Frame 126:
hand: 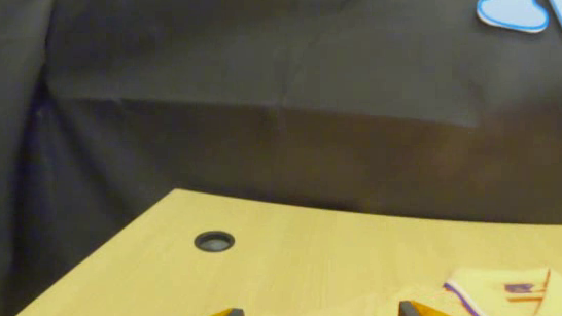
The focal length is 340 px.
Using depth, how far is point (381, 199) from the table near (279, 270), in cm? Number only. 24.0
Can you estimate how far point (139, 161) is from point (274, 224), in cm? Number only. 33.6
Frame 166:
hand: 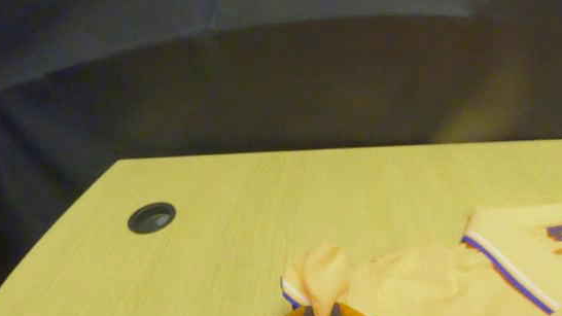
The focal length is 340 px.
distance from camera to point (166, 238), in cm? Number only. 29.2
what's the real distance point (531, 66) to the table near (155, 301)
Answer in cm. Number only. 48.7
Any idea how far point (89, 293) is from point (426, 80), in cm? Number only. 43.4
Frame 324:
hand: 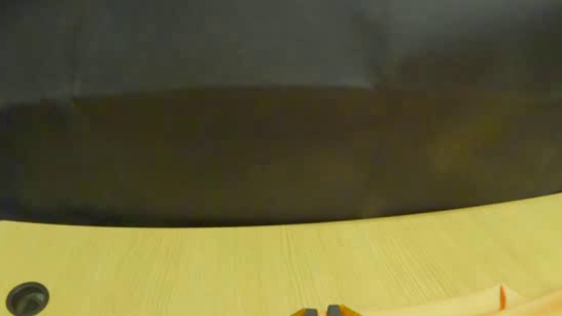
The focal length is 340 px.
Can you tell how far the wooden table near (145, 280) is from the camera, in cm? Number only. 28.8
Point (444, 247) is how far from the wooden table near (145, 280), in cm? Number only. 32.4
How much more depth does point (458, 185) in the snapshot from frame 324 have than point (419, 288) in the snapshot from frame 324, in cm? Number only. 9.9
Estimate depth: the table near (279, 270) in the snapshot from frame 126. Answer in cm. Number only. 37.8
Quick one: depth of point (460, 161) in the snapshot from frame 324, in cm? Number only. 35.4
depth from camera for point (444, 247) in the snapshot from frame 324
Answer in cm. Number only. 32.8
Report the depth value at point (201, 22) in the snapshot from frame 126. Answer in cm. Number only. 53.9
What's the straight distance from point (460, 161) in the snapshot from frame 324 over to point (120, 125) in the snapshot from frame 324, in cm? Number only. 39.2
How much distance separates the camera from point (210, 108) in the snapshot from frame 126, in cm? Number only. 56.7
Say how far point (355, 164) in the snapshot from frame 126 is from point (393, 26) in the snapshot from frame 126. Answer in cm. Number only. 26.0
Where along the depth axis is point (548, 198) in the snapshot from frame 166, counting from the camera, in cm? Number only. 25.2
